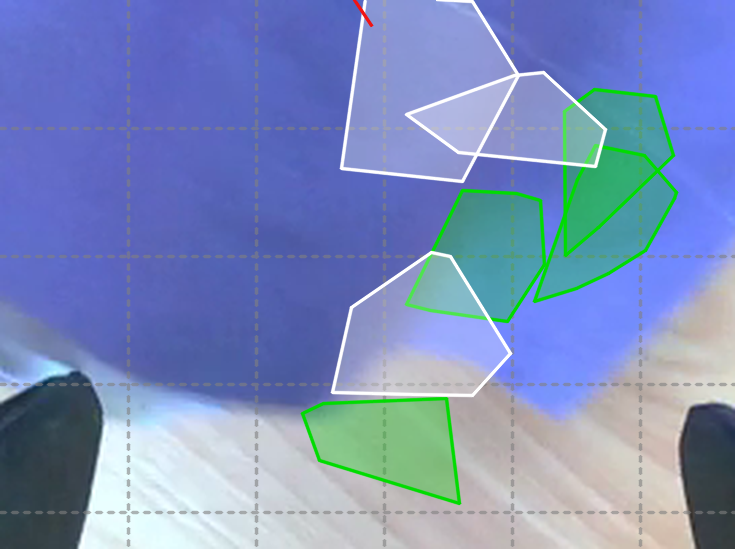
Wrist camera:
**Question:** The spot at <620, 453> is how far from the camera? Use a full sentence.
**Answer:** From where the picture was taken, the spot at <620, 453> is about 0.220 metres away.

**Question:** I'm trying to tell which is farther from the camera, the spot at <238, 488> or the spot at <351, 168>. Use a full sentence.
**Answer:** Between the spot at <351, 168> and the spot at <238, 488>, the one that lies farther from the camera is the spot at <238, 488>.

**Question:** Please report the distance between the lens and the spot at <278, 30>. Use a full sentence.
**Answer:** The estimated depth of the spot at <278, 30> from the camera is 0.115 metres.

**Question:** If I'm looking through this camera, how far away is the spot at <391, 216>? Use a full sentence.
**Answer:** The z-distance from the camera to the spot at <391, 216> is 0.124 metres.

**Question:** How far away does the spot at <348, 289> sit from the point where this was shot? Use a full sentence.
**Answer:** From the viewpoint of this photo, the spot at <348, 289> is 0.126 metres away.

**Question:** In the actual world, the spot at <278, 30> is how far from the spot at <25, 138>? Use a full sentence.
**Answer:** Measured in 3D, the distance from the spot at <278, 30> to the spot at <25, 138> is 0.033 metres.

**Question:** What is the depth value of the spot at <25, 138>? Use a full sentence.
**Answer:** The distance between the camera and the spot at <25, 138> comes out to 0.124 metres.

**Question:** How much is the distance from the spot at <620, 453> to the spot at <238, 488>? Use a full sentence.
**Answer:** Measured in 3D, the distance from the spot at <620, 453> to the spot at <238, 488> is 0.080 metres.

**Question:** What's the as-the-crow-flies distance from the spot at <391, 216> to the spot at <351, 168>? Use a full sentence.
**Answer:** A straight line from the spot at <391, 216> to the spot at <351, 168> would be 0.008 metres long.

